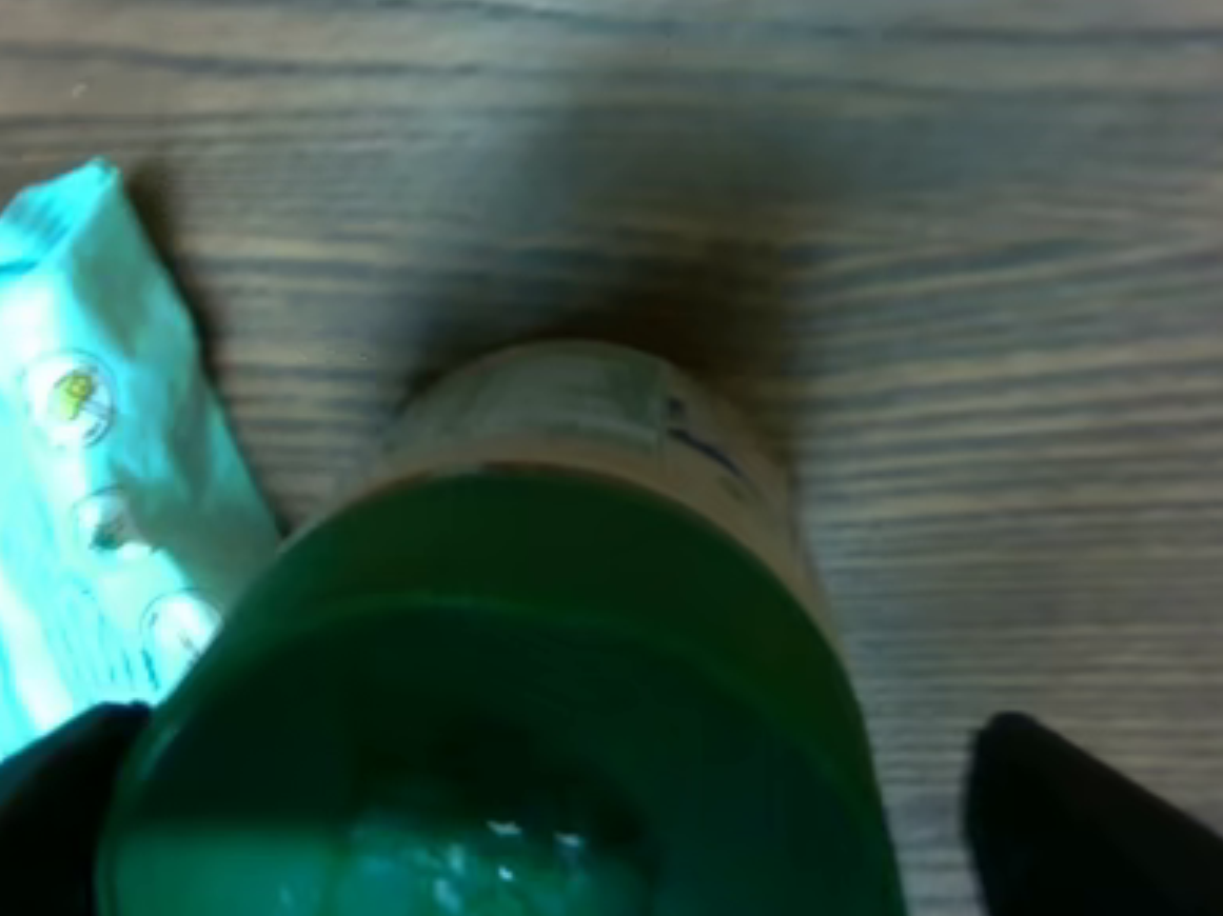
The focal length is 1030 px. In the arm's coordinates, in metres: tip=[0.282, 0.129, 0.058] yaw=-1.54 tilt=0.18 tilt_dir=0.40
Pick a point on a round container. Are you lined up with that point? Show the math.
Round container: pixel (504, 747)
Where the gripper would land: (567, 760)
Offset right in the picture ~ -0.003 m
Offset up in the picture ~ 0.015 m
Picture right, in the arm's axes = (cos(yaw), sin(yaw)) = (cos(-1.54), sin(-1.54)) = (0.031, -1.000)
Picture up, in the arm's axes = (-sin(yaw), cos(yaw)) = (1.000, 0.031)
Move = offset right * picture right + offset up * picture up = -0.003 * (0.031, -1.000) + 0.015 * (1.000, 0.031) = (0.015, 0.003) m
Target = tip + move = (0.282, 0.129) + (0.015, 0.003) = (0.297, 0.132) m
Distance to move = sqrt(0.015**2 + 0.003**2) = 0.015 m
Lined up (within 0.02 m)? 0.015 < 0.02, so yes
